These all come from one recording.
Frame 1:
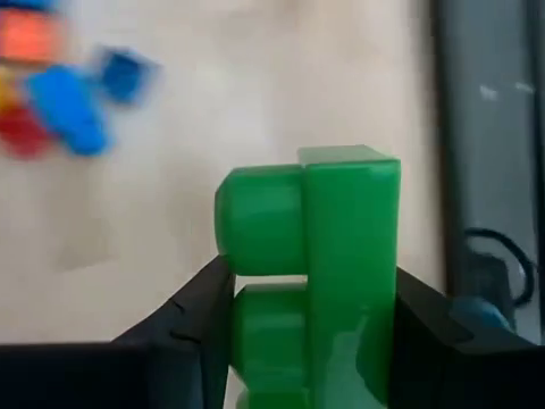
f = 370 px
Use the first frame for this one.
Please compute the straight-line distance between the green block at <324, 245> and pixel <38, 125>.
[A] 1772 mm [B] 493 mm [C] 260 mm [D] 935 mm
[C] 260 mm
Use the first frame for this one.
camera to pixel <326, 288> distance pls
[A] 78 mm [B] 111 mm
[A] 78 mm
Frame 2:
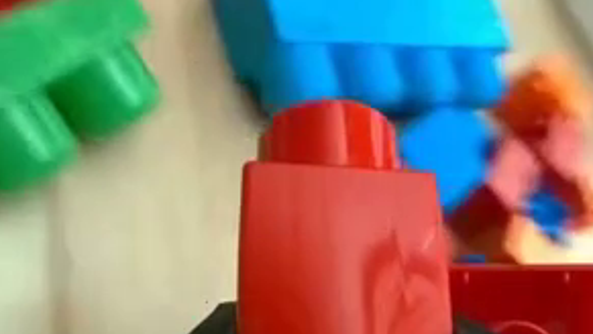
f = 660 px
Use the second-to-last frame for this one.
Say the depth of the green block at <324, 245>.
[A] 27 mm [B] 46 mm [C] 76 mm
[C] 76 mm
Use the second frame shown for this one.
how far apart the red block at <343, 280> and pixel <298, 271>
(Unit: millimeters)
6 mm
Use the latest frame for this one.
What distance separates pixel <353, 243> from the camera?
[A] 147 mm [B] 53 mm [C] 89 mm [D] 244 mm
[C] 89 mm
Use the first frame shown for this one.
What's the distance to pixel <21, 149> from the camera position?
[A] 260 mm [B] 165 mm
[A] 260 mm
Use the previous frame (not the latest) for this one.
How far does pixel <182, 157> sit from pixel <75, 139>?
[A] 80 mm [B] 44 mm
[A] 80 mm
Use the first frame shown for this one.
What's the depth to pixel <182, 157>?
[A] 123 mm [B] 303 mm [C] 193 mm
[B] 303 mm
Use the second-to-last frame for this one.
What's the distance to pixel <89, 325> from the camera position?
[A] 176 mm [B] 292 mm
[B] 292 mm
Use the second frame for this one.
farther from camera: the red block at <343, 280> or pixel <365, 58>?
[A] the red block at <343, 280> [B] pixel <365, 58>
[B] pixel <365, 58>
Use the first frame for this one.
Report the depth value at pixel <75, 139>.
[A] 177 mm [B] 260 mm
[B] 260 mm
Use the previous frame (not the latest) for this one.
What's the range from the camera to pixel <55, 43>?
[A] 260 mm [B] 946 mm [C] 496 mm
[A] 260 mm
